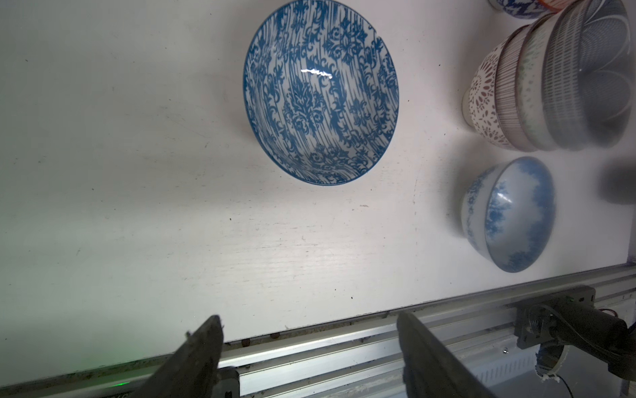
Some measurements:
Seen from the camera, the surface at column 165, row 148 lies at a depth of 18 cm.
The 3D distance between the surface at column 55, row 31 and the surface at column 89, row 100 comes to 4 cm.
A string stretched from the surface at column 278, row 80 to the surface at column 302, row 150 would measure 6 cm.
The estimated depth of the surface at column 55, row 31 from the camera is 15 cm.
The distance between the camera and the surface at column 89, row 100 comes out to 16 cm.
From the lens, the surface at column 278, row 80 is about 18 cm away.
